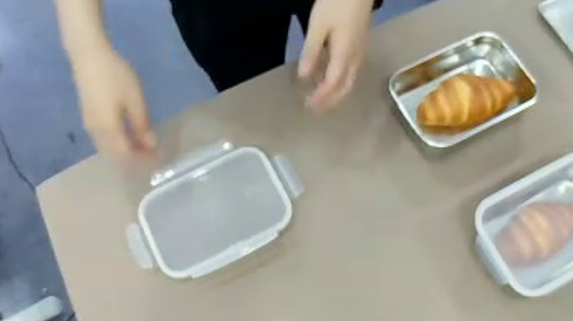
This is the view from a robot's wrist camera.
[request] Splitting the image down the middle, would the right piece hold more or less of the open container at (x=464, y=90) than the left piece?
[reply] more
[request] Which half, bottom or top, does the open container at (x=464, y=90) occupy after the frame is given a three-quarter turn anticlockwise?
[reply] bottom
